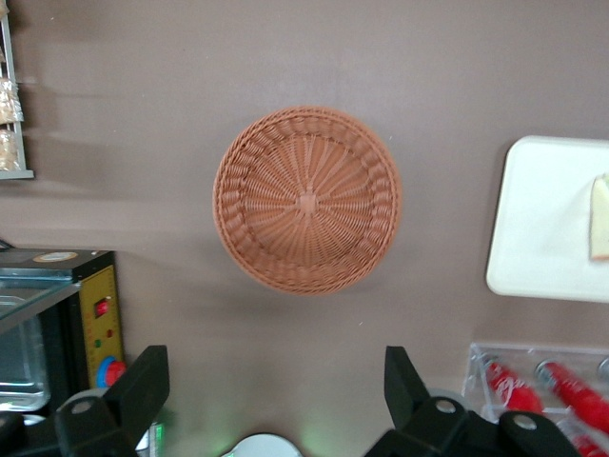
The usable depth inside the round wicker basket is 4.6 centimeters.
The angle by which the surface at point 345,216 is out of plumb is 88°.
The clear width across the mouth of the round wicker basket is 27.3 centimeters.
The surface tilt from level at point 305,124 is 55°.
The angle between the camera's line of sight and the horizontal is 79°.
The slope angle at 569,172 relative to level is 1°.
